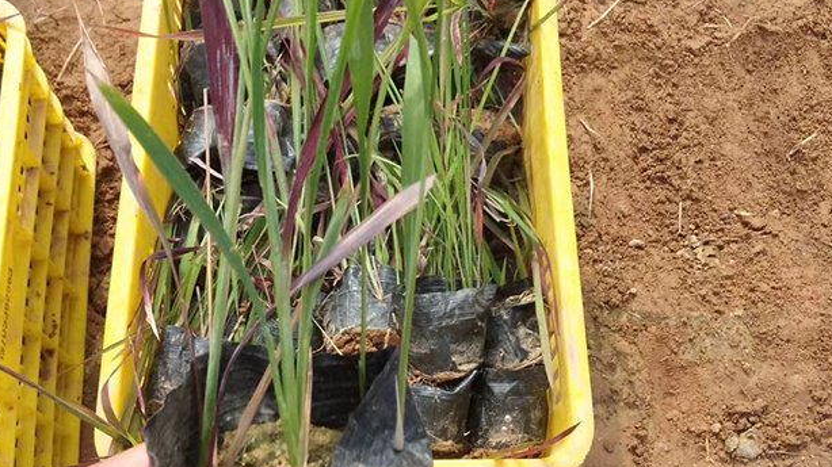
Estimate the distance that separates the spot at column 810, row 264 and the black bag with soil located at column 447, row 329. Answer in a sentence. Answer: The direct distance between the spot at column 810, row 264 and the black bag with soil located at column 447, row 329 works out to 0.54 m.
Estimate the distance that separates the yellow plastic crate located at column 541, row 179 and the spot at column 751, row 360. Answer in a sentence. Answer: The direct distance between the yellow plastic crate located at column 541, row 179 and the spot at column 751, row 360 works out to 0.42 m.
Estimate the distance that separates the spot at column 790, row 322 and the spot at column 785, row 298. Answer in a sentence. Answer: The direct distance between the spot at column 790, row 322 and the spot at column 785, row 298 works out to 0.03 m.
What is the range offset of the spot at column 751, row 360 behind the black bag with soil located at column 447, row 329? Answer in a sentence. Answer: How much farther the spot at column 751, row 360 is than the black bag with soil located at column 447, row 329 from the camera: 0.33 m.
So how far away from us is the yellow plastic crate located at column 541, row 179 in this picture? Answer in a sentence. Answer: The distance from the camera to the yellow plastic crate located at column 541, row 179 is 1.20 m.
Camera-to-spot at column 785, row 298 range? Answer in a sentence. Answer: Looking through the camera, the spot at column 785, row 298 is about 1.51 m away.
